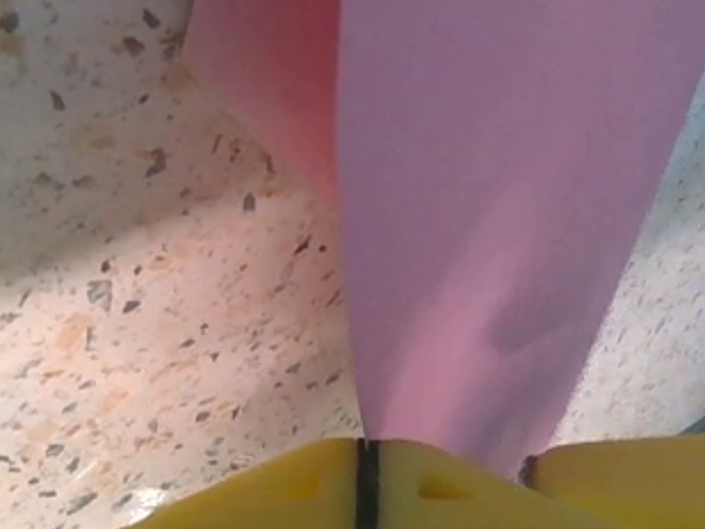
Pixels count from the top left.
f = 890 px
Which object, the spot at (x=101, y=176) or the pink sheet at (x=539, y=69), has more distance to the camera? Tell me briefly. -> Looks like the pink sheet at (x=539, y=69).
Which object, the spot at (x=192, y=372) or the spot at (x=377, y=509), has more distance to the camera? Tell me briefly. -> Looks like the spot at (x=192, y=372).
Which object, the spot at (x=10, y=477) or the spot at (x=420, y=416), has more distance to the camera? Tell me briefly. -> Looks like the spot at (x=420, y=416).
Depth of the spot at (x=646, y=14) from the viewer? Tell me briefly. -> Approximately 13.1 centimetres.
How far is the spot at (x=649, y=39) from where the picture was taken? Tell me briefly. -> The spot at (x=649, y=39) sits about 13.7 centimetres away.
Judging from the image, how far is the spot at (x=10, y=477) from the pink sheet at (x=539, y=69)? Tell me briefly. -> The distance is about 8.7 centimetres.
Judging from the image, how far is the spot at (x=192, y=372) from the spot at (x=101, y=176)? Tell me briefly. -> It's about 4.3 centimetres.
